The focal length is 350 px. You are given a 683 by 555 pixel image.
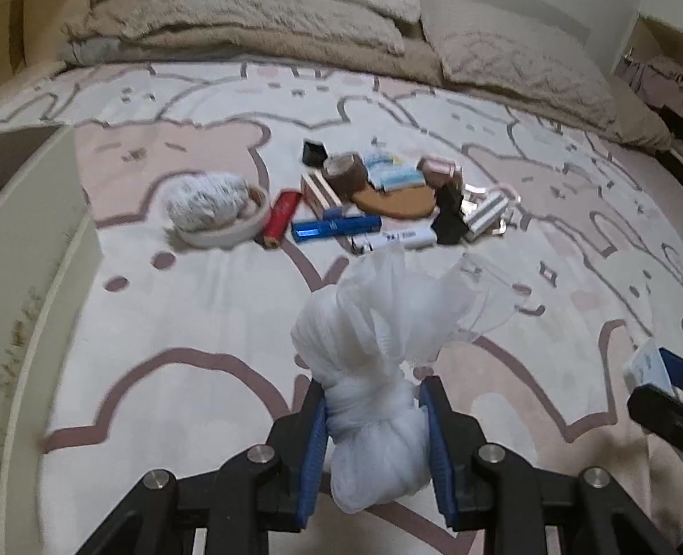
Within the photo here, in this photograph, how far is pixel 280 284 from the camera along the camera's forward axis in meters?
0.258

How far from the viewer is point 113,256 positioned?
0.813 ft

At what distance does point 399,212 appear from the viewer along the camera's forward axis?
333 millimetres

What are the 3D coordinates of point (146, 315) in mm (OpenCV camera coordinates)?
(-135, 24, 216)

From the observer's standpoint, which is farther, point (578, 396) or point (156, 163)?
point (156, 163)

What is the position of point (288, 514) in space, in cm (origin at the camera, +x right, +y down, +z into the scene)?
(-1.2, 4.9, 6.1)

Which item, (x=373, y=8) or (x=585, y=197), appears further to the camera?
(x=373, y=8)

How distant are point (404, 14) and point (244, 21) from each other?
1.427 feet

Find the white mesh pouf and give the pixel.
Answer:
[374, 364]

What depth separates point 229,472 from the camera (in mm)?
65

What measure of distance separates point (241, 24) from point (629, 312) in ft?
2.859

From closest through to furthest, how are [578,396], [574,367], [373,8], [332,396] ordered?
[332,396] → [578,396] → [574,367] → [373,8]

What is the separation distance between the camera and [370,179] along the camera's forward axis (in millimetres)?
358

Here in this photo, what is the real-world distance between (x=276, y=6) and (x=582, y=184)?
759 mm

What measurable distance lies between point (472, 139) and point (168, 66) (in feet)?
2.021

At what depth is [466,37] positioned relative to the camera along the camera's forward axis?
745 millimetres

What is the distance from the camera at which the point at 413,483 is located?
8.4cm

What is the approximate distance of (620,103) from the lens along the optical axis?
85.2 centimetres
